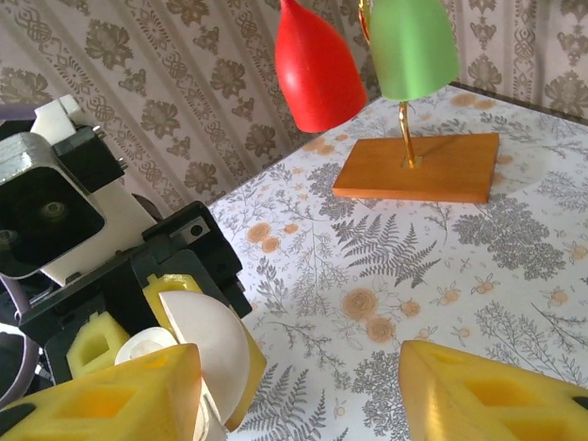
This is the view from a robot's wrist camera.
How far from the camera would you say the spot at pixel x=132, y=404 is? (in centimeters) 6.3 centimeters
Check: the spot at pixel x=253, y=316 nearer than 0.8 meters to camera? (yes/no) Yes
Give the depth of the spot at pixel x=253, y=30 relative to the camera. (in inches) 25.2 inches
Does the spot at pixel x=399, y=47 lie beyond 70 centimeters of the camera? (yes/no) No
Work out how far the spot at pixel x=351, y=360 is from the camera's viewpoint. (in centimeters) 37.8 centimeters
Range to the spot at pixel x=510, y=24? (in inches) 20.0 inches
